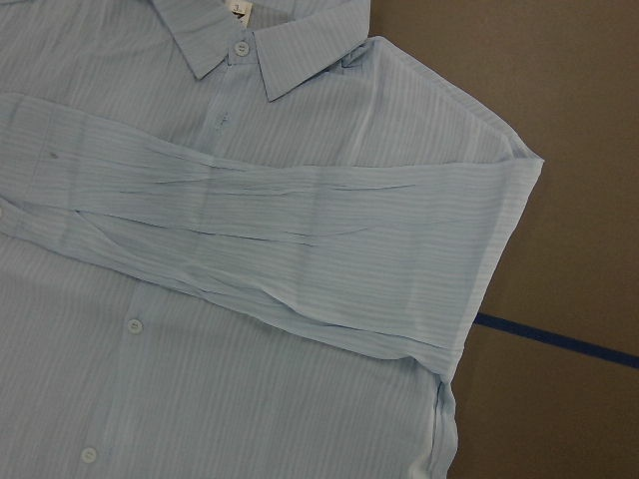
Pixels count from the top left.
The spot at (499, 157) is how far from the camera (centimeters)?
around 39.7 cm
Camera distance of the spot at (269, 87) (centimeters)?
around 40.3 cm
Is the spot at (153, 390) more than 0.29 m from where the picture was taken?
yes
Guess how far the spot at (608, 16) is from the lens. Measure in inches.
around 16.3 in
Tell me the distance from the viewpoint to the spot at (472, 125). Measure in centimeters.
around 40.1 cm
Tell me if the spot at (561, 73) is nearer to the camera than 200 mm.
no
